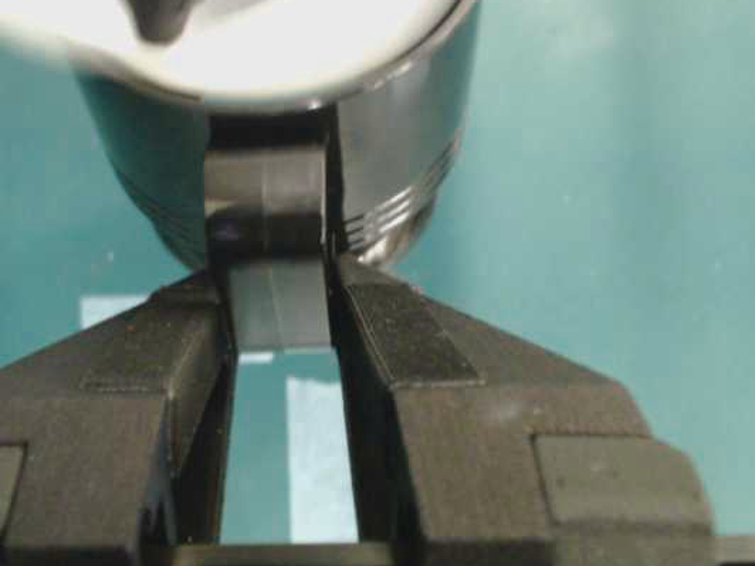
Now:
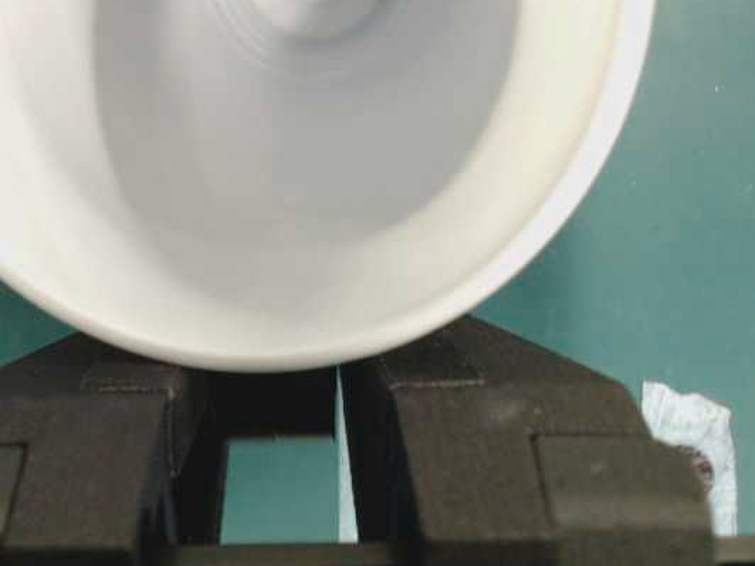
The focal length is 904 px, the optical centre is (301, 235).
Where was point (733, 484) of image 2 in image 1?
hidden
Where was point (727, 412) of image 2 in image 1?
hidden
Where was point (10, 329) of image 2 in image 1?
hidden
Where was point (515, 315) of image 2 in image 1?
hidden
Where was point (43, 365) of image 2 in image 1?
on the gripper
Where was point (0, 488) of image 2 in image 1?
on the gripper
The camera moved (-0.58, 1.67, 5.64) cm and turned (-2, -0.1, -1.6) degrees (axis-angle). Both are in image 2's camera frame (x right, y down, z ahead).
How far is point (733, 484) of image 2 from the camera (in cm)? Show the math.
Match in image 1: hidden, so can't triangulate
Estimated depth ≈ 16.8 cm
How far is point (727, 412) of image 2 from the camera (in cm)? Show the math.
Match in image 1: hidden, so can't triangulate
Estimated depth ≈ 17.1 cm
